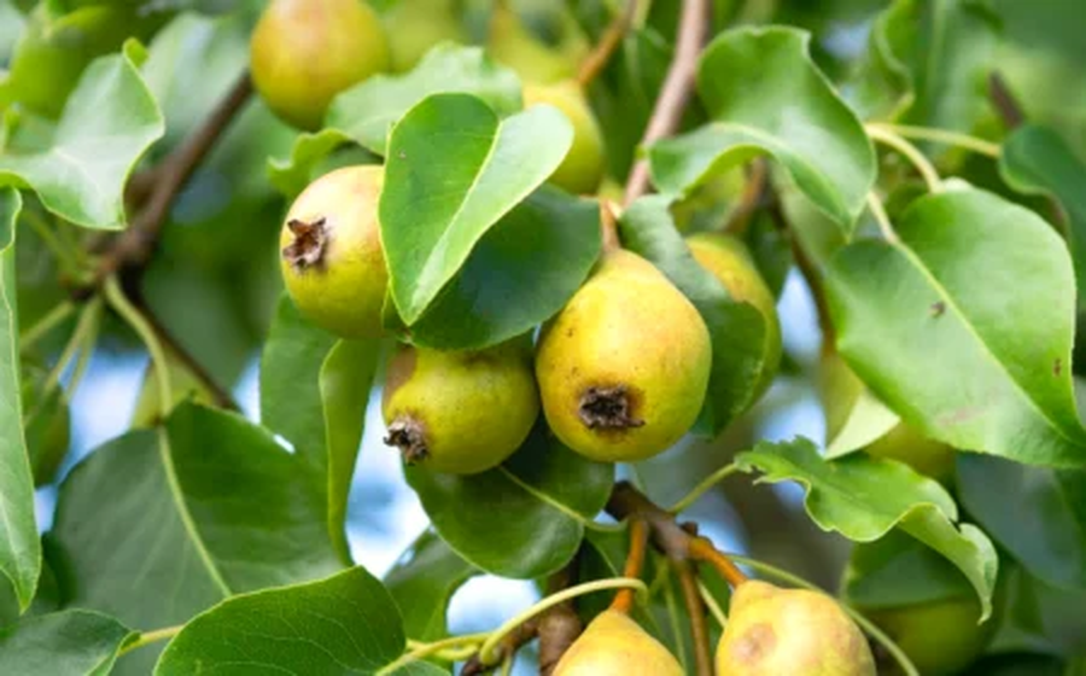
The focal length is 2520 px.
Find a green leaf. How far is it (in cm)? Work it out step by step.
Position in the image: (879, 505)
Edge pixels: (756, 447), (997, 561)
Apparent size = √((997 - 756)² + (561 - 447)²) = 267 px
Actual size ≈ 6.5 cm
Depth = focal length × actual size / apparent size = 2520 × 6.5 / 267 = 61.3 cm
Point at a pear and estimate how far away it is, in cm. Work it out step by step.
Position in the image: (623, 363)
Edge pixels: (606, 459), (640, 259)
Apparent size = √((640 - 606)² + (459 - 259)²) = 203 px
Actual size ≈ 4.7 cm
Depth = focal length × actual size / apparent size = 2520 × 4.7 / 203 = 58.3 cm
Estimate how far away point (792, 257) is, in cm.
78.5
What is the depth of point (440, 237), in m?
0.58
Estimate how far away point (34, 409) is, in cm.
73.9
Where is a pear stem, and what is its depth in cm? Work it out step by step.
Position in the image: (633, 563)
Edge pixels: (621, 612), (643, 520)
Apparent size = √((643 - 621)² + (612 - 520)²) = 95 px
Actual size ≈ 2.3 cm
Depth = focal length × actual size / apparent size = 2520 × 2.3 / 95 = 61.0 cm
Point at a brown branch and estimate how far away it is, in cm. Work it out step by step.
Position in the image: (167, 189)
Edge pixels: (90, 290), (247, 73)
Apparent size = √((247 - 90)² + (290 - 73)²) = 268 px
Actual size ≈ 9.0 cm
Depth = focal length × actual size / apparent size = 2520 × 9.0 / 268 = 84.6 cm
